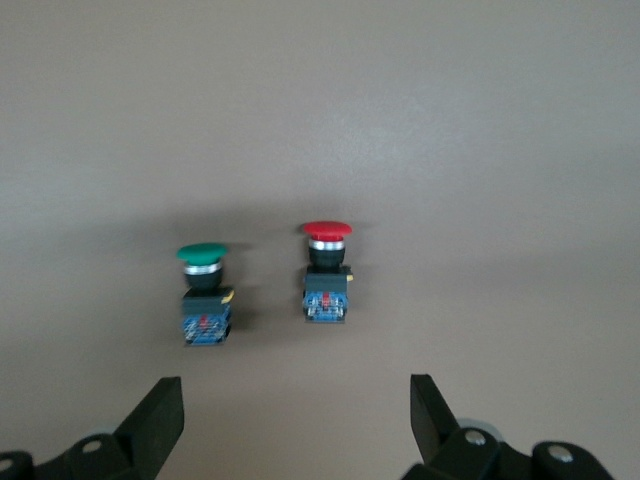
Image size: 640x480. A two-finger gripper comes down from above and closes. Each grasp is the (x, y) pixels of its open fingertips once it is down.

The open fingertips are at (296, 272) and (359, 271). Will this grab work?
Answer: Yes

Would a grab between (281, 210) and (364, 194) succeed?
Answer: No

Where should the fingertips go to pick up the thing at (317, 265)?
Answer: [[293, 267], [363, 270]]

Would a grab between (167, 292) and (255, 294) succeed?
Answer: Yes

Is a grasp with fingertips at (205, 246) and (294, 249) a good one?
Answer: No

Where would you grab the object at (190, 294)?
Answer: [[176, 293], [245, 290]]

